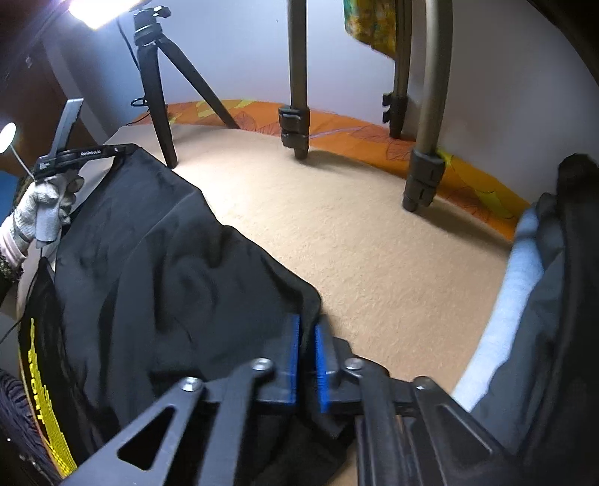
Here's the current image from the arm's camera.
distance from the beige table at pixel (374,243) to the black pants at pixel (157,269) is roughly 15.5 cm
Seen from the camera, point (319,128) lies at a depth of 21.9 cm.
Looking at point (206,204) and the beige table at pixel (374,243), what sits nearer the lens is the beige table at pixel (374,243).
Point (346,136) is more remote from the camera than point (483,291) by 8.6 cm.
